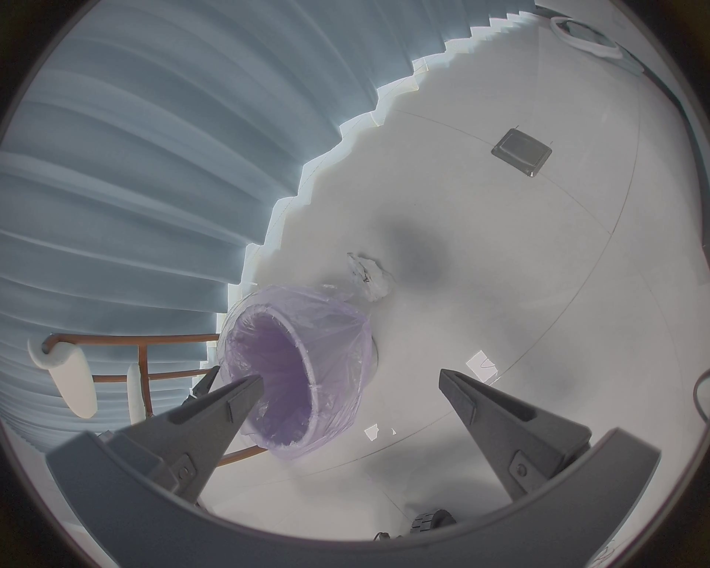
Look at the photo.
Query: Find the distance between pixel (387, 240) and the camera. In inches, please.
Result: 17.6 inches
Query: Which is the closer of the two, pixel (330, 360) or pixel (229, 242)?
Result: pixel (330, 360)
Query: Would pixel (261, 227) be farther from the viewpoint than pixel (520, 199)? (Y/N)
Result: Y
